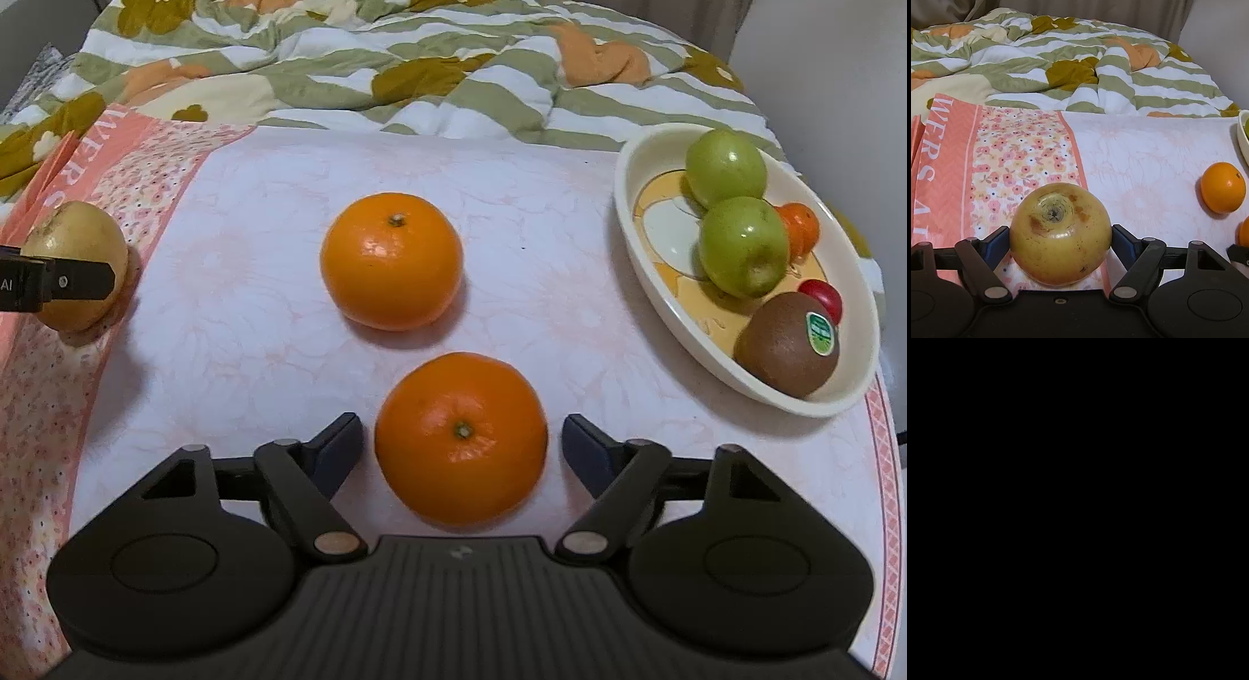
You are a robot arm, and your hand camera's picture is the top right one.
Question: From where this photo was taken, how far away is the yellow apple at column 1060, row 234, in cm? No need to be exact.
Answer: 12 centimeters.

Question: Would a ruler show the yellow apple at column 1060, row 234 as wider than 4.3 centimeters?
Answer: Yes.

